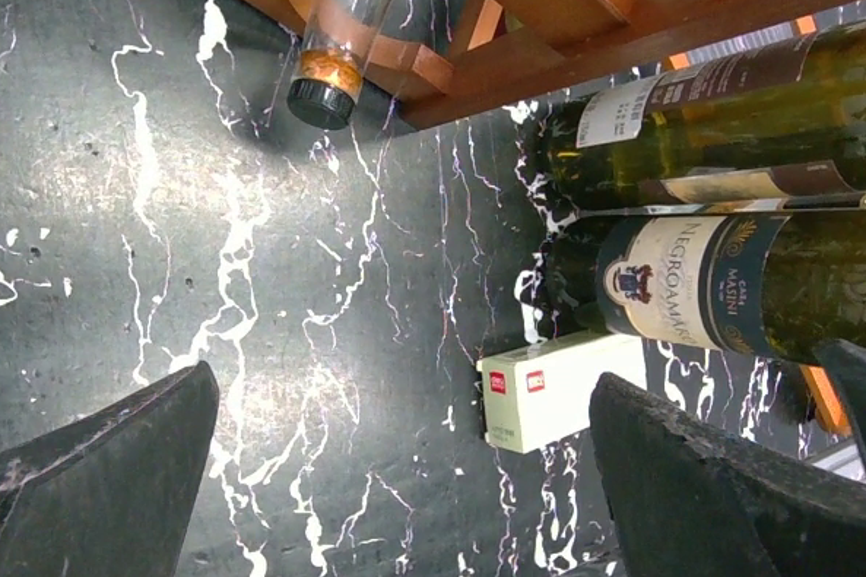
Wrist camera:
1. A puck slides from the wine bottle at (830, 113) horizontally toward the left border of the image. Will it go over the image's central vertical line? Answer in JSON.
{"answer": "yes"}
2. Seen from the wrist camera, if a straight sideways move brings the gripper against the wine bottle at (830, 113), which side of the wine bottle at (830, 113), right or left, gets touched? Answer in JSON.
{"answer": "left"}
